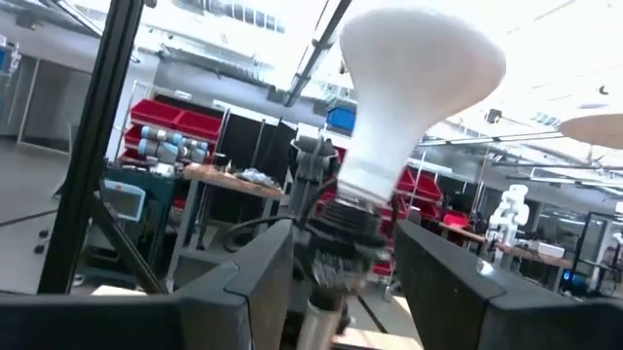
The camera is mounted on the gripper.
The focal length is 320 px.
Question: Range to the spot at pixel 440,224? I need it in m.
Answer: 3.638

Question: Camera-to-black socket at 347,228 range? I need it in m.
Answer: 0.172

Question: How much distance separates the camera from the spot at pixel 19,281? I need it in m.
Answer: 1.820

Question: What's the range from the camera to the spot at pixel 510,224? I need it in m.
Answer: 2.815

Question: How far does the spot at pixel 442,248 lie from the point of view of this shot? I need it in m.
Answer: 0.081

